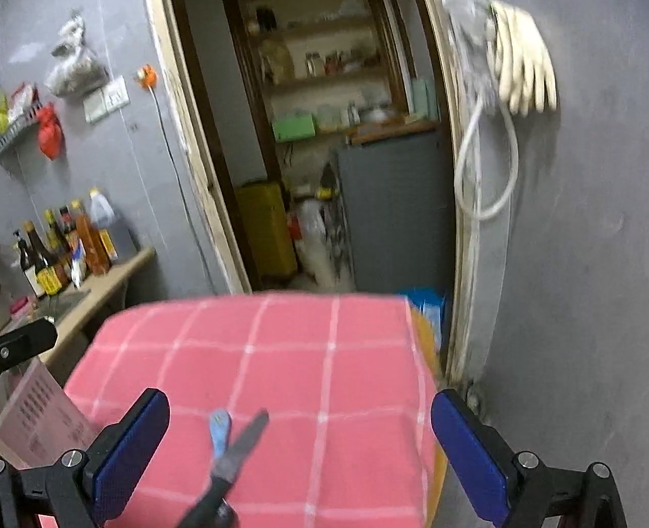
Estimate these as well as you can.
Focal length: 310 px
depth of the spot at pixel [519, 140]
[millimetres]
597

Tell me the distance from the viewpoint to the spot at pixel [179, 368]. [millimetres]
347

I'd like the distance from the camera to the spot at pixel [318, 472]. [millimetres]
225

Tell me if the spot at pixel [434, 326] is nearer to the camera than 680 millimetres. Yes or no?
no

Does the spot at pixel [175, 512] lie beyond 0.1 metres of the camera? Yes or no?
yes

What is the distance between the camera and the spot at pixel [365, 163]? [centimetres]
108.4

